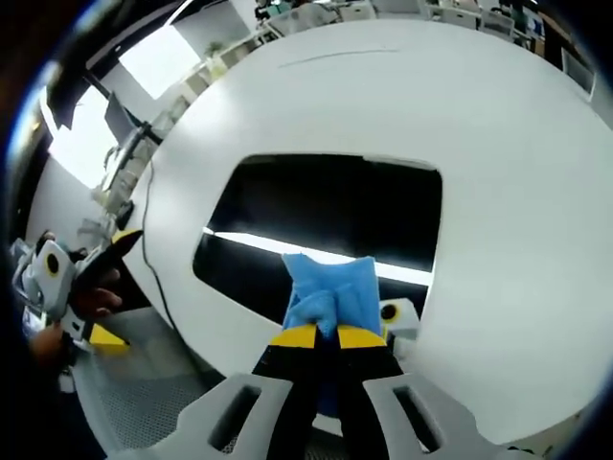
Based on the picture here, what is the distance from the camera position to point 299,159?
200mm

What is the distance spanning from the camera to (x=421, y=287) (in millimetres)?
119

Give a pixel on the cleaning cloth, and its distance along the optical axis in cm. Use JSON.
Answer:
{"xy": [330, 292], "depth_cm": 11.1}

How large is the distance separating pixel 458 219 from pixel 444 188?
30 millimetres

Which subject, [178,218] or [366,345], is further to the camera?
[178,218]

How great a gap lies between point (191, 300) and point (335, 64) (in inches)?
18.12

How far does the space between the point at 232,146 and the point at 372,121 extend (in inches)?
8.16

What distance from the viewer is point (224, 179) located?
0.796ft

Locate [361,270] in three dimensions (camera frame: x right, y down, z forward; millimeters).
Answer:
(28, 23, 122)

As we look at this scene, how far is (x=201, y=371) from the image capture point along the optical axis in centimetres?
14.7

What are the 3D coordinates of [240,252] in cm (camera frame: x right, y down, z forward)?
(-7.1, 1.7, 18.1)

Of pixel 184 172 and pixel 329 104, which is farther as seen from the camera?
pixel 184 172

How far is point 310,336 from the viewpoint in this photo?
3.52 inches

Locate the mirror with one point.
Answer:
(326,216)

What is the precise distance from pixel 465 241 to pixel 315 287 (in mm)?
116

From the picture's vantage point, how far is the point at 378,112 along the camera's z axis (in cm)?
19.9

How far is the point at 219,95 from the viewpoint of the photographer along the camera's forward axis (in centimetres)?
45.2

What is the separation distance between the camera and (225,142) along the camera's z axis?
28.7 centimetres

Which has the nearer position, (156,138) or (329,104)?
(329,104)
